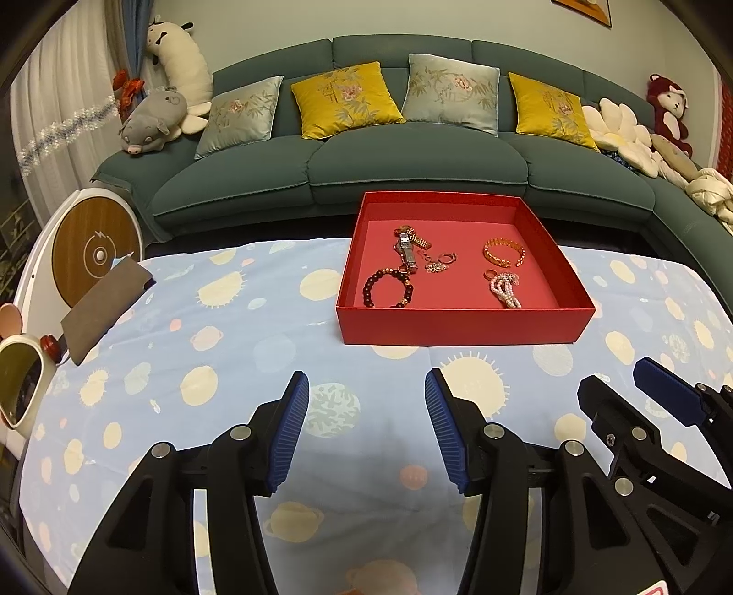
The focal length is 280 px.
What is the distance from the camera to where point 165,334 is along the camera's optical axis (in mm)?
286

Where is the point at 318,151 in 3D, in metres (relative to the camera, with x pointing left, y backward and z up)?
(0.166, -0.828, 0.517)

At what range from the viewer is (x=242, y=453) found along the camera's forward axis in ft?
0.21

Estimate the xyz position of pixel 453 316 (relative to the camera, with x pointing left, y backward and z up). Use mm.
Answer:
(-68, -220, -7)

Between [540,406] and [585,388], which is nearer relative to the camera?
[585,388]

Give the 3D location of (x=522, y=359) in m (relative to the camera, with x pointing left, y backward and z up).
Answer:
(-0.143, -0.232, -0.048)

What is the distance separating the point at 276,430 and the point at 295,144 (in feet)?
3.53

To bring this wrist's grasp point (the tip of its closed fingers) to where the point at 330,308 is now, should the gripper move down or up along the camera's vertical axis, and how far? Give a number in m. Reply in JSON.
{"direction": "up", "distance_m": 0.034}

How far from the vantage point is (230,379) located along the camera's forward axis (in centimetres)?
24.1

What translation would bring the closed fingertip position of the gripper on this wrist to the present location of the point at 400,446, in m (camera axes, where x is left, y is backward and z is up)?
(-0.024, -0.062, -0.068)

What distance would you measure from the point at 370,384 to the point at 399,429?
0.05 meters

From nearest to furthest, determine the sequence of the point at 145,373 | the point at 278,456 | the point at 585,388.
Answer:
1. the point at 278,456
2. the point at 585,388
3. the point at 145,373

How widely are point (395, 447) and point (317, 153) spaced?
88.8 centimetres

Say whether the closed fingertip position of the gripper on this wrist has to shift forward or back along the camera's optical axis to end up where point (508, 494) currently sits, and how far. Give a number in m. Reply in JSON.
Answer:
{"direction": "back", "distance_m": 0.081}

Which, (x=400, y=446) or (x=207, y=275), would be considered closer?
(x=400, y=446)

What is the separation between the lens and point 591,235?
1042 millimetres

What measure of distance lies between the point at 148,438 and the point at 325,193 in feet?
2.64

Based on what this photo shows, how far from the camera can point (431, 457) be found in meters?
0.18

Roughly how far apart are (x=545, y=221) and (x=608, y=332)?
1.13 m

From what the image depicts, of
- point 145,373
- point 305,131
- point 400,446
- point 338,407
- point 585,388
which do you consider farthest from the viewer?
point 305,131

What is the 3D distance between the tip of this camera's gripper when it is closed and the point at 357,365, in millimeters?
116

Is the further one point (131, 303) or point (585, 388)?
point (131, 303)

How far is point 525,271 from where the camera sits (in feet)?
1.03

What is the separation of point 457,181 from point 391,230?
0.51m

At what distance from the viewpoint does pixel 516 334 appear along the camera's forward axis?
0.757 feet

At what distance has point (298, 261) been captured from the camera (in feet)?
1.18

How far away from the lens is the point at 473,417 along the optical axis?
0.272 ft
